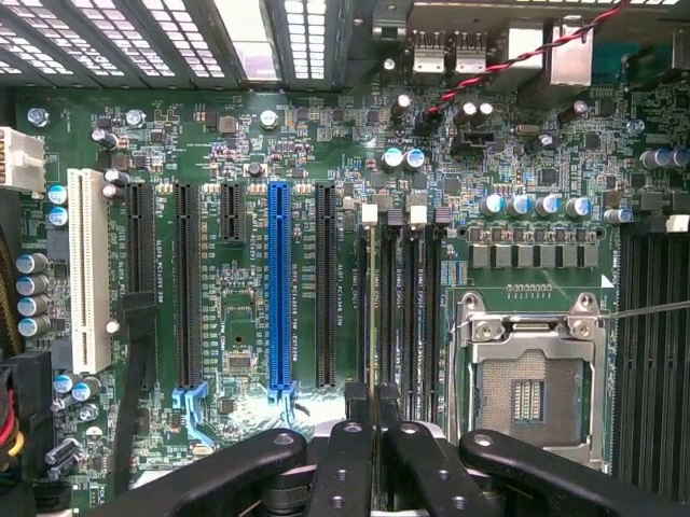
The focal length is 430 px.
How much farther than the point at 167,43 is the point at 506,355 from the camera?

1.9 inches

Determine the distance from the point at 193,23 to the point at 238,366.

5.4 inches

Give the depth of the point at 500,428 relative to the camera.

7.8 inches

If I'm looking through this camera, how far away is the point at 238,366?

7.6 inches

